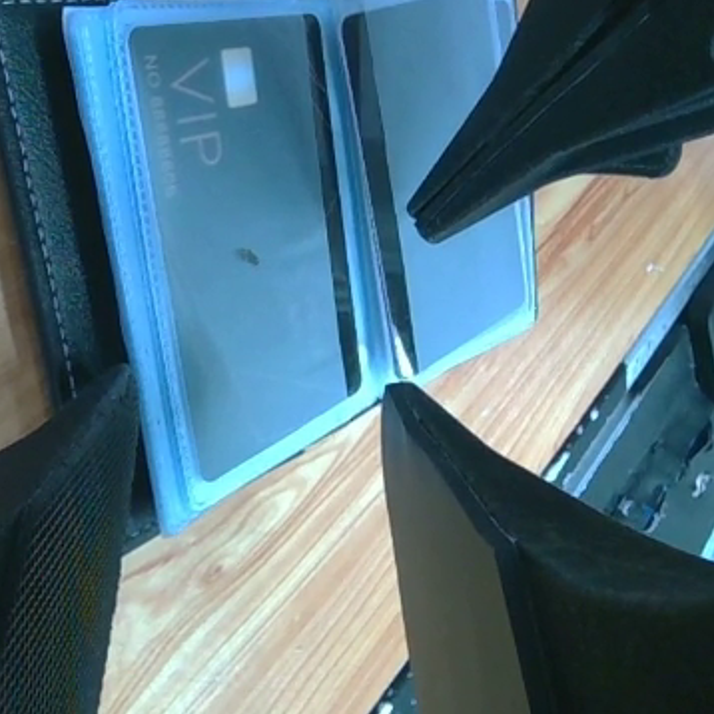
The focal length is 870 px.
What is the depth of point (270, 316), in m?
0.18
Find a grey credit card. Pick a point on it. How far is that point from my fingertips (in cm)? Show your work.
Where the fingertips would meet: at (262, 391), depth ≈ 14.9 cm
Grey credit card: at (230, 84), depth ≈ 16.5 cm
Forward = object depth − fingertip depth = 16.5 − 14.9 = 1.6 cm
Right of the fingertips ≈ -0.6 cm
Down from the fingertips ≈ -5.7 cm
Distance = √(forward² + right² + down²) = √(1.6² + (-0.6)² + (-5.7)²) = 6.0 cm
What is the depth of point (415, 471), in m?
0.12
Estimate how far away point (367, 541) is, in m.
0.22
